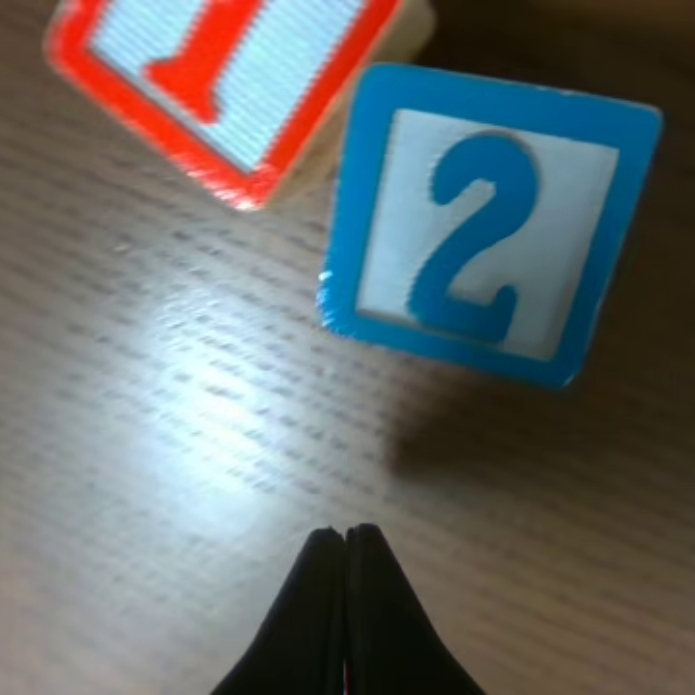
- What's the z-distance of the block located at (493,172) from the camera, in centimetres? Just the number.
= 6.2
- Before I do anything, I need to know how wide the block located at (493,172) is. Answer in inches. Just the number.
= 1.2
